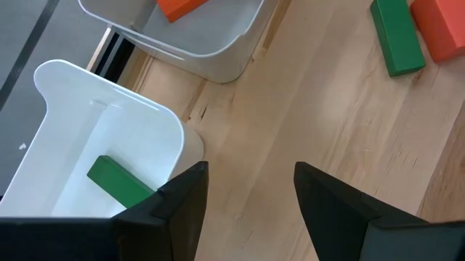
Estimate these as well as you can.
<question>Is the fingertip distance to the green block @ (404,58) shorter than 20 inches?</question>
<answer>Yes</answer>
<question>how much do we shift the wrist sideways to center the fingers on the red block @ (438,14)
I need it in inches. No need to be exact. Tell me briefly.</question>
<answer>6 inches to the right or so.</answer>
<question>Wrist camera view: which way, up or down, to aim the gripper at the red block @ (438,14)? Tell me briefly.</question>
<answer>Up from the camera's view.</answer>
